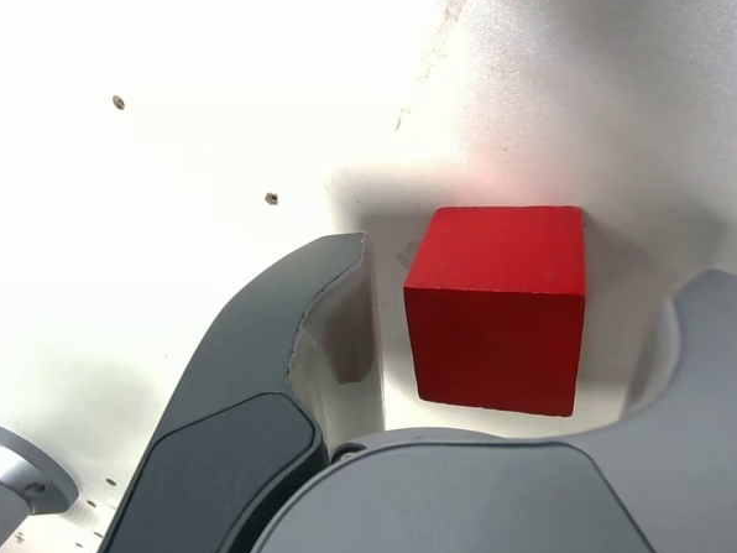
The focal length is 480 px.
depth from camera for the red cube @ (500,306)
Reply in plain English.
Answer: In this image, the depth of the red cube @ (500,306) is roughly 10.4 cm.
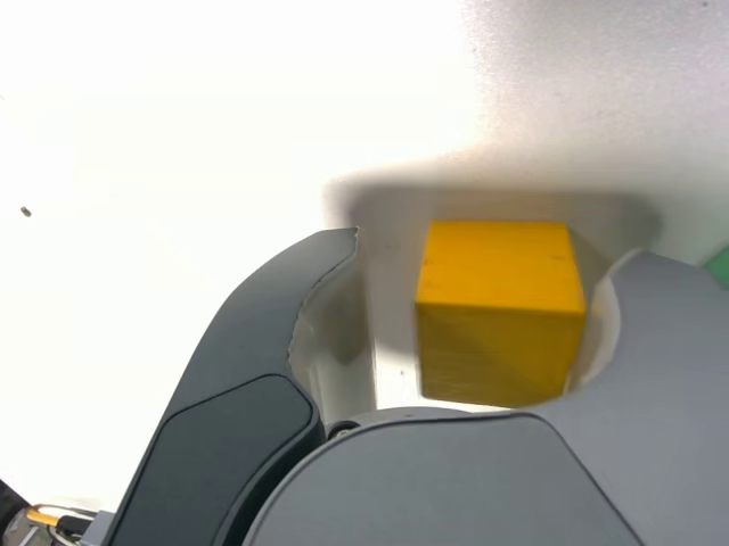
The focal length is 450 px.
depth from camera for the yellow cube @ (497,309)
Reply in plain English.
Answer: In this image, the depth of the yellow cube @ (497,309) is roughly 10.2 cm.
